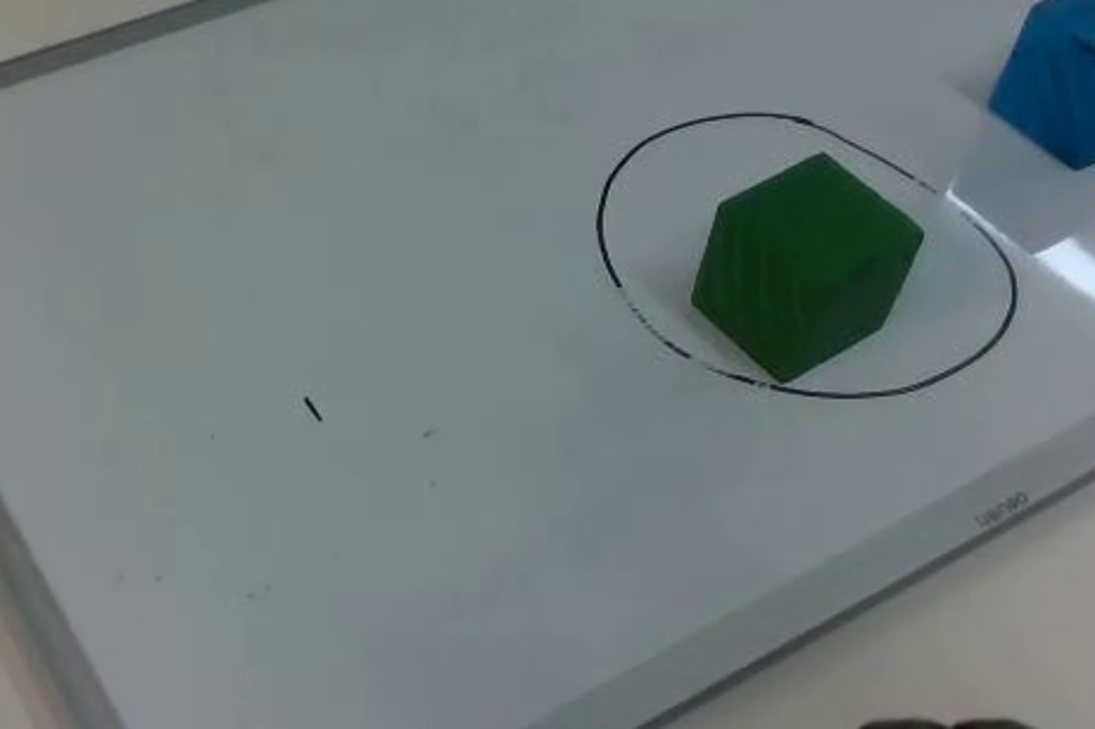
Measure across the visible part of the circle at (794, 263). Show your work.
Real span ≈ 15.7 cm
Opposite edges: (610, 171), (982, 357)
Span in pixels = sqrt((982 - 610)^2 + (357 - 171)^2) = 416 px
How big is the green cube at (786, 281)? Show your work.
Real span ≈ 6.7 cm
Opposite edges: (735, 340), (868, 188)
Span in pixels = sqrt((868 - 735)^2 + (340 - 188)^2) = 202 px
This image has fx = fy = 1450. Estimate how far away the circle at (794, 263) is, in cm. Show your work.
Distance from the camera = focal length * real span / span in pixels = 1450 * 15.7 / 416 = 54.7 cm
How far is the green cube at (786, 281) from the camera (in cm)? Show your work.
Distance from the camera = focal length * real span / span in pixels = 1450 * 6.7 / 202 = 48.1 cm
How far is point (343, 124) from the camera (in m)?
0.605
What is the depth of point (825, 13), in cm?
65.8
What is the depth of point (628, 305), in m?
0.537
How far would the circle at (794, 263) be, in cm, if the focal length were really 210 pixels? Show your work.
Distance from the camera = focal length * real span / span in pixels = 210 * 15.7 / 416 = 7.9 cm
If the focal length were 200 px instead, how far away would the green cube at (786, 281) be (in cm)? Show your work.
Distance from the camera = focal length * real span / span in pixels = 200 * 6.7 / 202 = 6.6 cm
